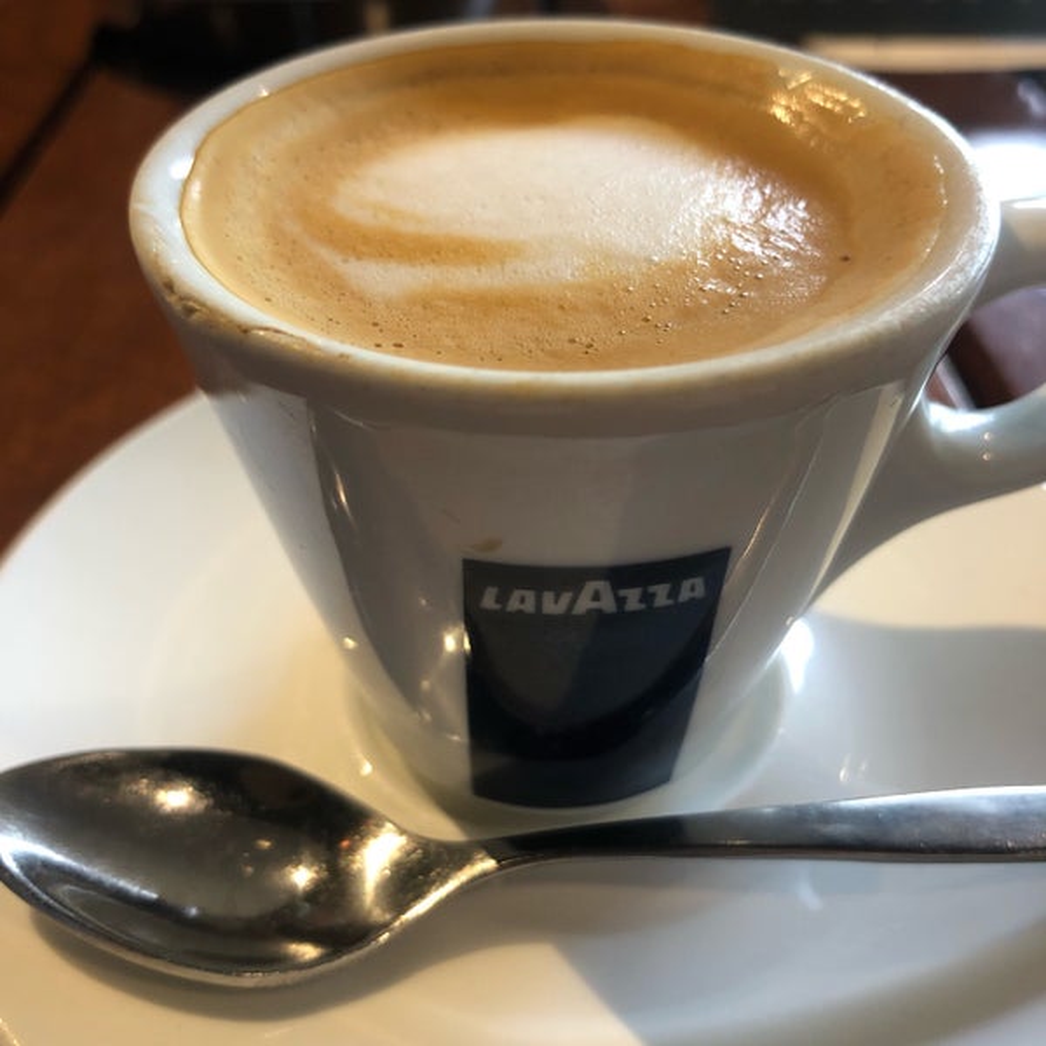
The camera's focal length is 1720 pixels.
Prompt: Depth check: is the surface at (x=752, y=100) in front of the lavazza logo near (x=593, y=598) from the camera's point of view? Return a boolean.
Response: false

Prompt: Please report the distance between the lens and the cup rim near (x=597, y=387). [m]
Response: 0.121 m

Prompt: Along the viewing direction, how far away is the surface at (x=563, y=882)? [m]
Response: 0.152 m

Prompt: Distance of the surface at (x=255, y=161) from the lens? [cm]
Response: 16.4 cm

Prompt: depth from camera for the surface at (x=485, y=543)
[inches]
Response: 5.2 in

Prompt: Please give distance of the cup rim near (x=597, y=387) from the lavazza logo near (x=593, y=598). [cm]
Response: 2.2 cm

